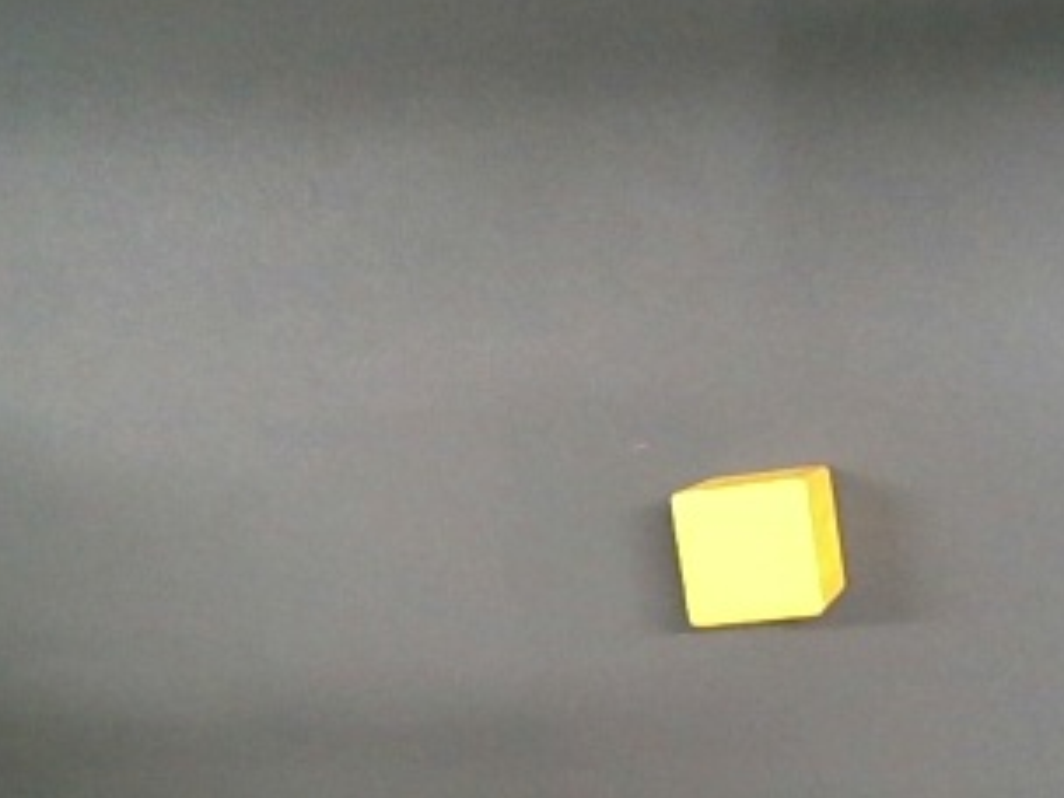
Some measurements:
What's the block seen at column 757, row 537's width in mm? Format: JSON

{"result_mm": 58}

Range to the block seen at column 757, row 537 in mm? Format: JSON

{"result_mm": 483}

